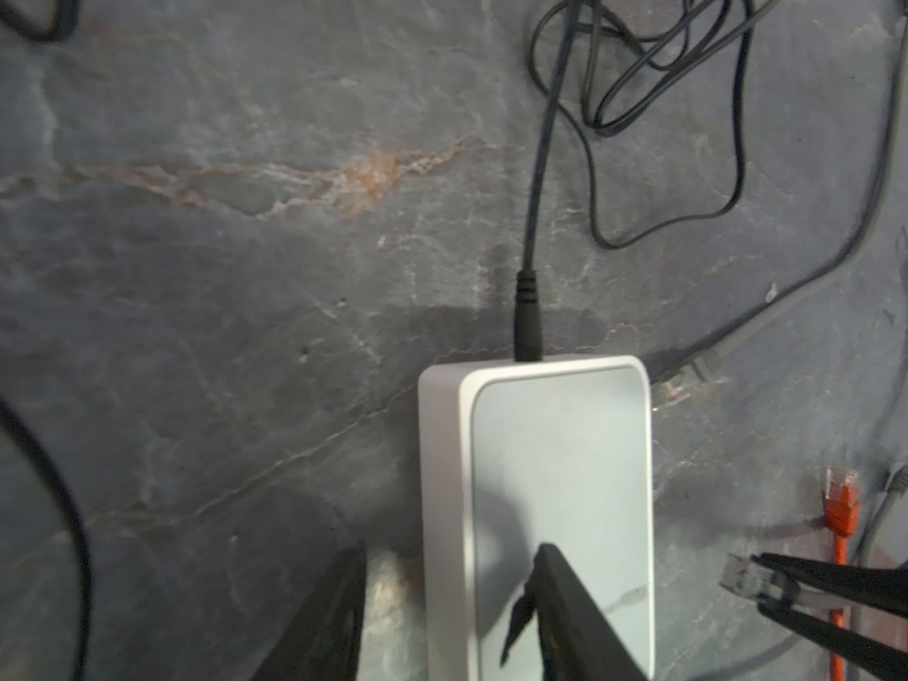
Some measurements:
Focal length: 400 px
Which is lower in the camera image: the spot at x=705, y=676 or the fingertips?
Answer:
The spot at x=705, y=676.
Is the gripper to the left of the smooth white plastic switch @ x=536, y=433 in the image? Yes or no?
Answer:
yes
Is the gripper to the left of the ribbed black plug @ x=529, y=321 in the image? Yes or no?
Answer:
yes
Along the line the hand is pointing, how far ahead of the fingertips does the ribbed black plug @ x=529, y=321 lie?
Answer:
Roughly 1.7 in.
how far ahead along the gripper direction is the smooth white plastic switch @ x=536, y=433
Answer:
0.8 in.
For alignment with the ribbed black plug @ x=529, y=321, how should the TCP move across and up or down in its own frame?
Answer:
Right by 1.0 in, up by 1.7 in.
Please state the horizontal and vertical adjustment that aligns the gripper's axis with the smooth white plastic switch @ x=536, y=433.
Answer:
Right by 1.0 in, up by 0.9 in.
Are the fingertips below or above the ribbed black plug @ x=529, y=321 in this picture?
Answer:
Below.
